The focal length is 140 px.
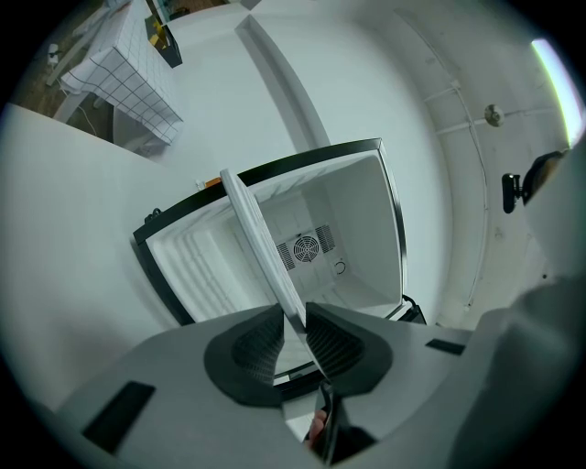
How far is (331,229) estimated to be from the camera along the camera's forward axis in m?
0.442

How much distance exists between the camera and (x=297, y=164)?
0.605 feet

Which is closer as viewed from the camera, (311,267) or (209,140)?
(311,267)

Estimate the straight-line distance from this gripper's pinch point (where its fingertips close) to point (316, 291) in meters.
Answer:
0.390

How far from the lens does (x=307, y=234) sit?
427mm

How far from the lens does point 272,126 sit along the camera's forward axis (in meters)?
0.675

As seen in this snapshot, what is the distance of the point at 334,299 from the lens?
411 mm

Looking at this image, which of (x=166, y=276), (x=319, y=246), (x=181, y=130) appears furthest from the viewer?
(x=181, y=130)

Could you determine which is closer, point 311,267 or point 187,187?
point 311,267

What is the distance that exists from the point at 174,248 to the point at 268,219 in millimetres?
249

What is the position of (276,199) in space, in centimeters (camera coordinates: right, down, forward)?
(-5.0, -10.3, 38.7)

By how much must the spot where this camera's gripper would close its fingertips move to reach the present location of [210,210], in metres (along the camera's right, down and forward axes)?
(-0.124, -0.088, 0.065)

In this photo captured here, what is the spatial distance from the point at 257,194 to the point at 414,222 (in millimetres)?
1218

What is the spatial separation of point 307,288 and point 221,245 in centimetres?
31.0

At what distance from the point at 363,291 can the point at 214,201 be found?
0.448 m

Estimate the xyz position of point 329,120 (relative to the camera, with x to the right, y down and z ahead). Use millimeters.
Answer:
(213, -686, 675)

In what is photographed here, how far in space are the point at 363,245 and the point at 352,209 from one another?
10.6 centimetres

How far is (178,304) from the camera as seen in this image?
0.175 meters

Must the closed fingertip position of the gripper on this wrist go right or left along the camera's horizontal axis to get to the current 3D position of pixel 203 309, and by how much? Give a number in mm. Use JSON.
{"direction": "left", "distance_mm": 172}

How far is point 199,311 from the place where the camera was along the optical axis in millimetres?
197

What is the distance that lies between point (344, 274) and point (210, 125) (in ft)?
3.346

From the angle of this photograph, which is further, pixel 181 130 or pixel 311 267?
pixel 181 130

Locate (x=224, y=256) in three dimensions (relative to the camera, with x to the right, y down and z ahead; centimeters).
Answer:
(-20.0, 6.4, 37.8)

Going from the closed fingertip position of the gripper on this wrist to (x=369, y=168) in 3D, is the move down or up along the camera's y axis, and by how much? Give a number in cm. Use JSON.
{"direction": "up", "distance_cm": 18.7}

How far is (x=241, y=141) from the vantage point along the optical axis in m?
0.654

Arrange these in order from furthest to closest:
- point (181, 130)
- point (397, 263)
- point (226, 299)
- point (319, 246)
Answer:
1. point (181, 130)
2. point (319, 246)
3. point (226, 299)
4. point (397, 263)

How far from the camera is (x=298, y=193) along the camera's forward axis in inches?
15.72
